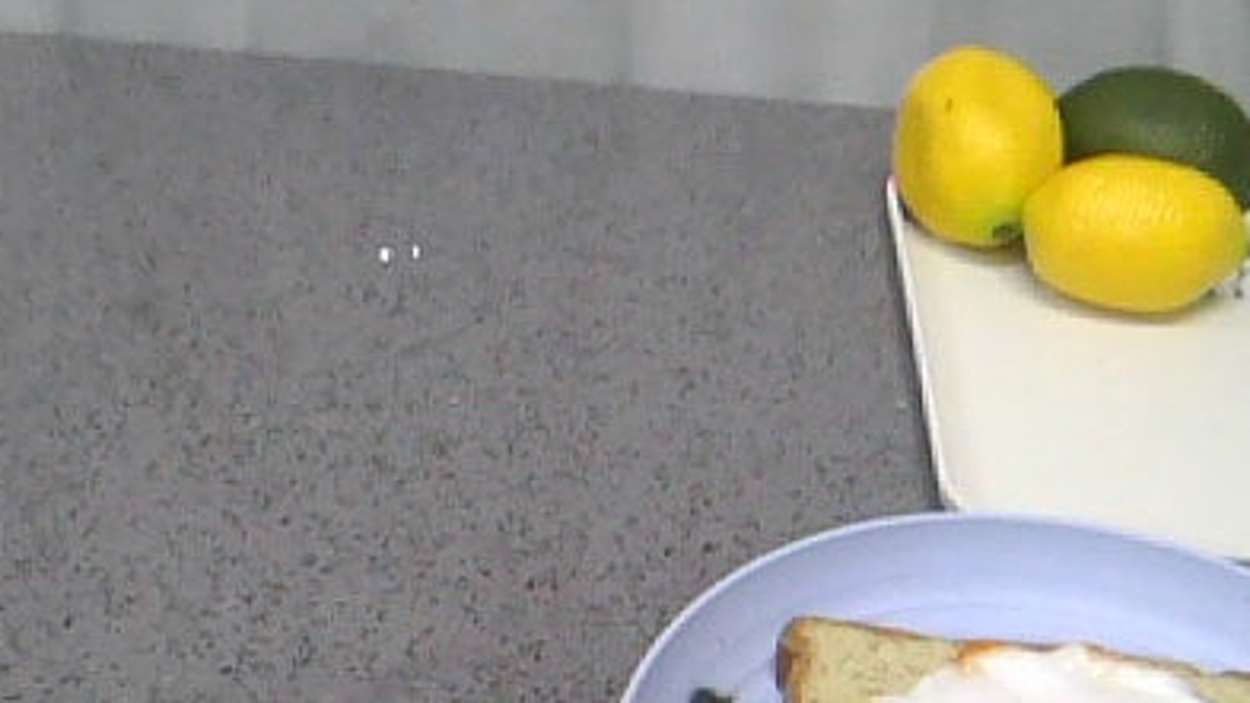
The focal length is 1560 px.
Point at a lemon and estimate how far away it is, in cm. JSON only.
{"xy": [978, 116], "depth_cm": 59.6}
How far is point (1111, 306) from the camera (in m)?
0.586
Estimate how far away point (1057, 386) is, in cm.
55.4
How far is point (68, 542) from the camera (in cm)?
45.9
